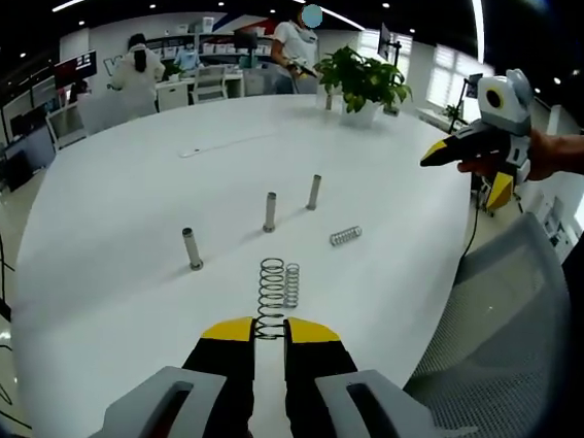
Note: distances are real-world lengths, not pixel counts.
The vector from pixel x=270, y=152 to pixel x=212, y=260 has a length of 33.1 cm.
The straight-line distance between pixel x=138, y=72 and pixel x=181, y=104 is 86.2 cm.
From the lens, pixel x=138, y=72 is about 142.0 cm away.
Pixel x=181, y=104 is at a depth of 227.3 cm.
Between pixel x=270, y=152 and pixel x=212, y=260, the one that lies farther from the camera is pixel x=270, y=152.
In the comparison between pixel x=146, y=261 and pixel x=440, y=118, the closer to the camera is pixel x=146, y=261.
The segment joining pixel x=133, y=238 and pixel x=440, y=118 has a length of 406.0 cm.
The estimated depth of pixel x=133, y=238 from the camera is 24.9 cm.
